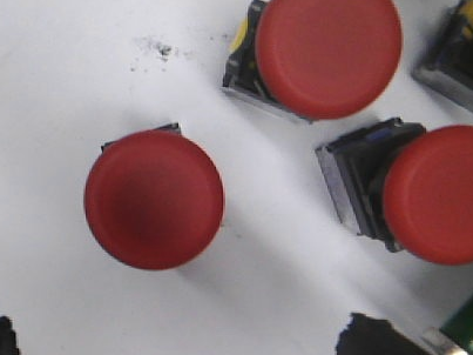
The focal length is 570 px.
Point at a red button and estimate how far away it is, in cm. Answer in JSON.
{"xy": [328, 33], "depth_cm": 15.0}
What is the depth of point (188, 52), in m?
0.222
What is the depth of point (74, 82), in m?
0.222
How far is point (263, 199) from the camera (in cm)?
23.2
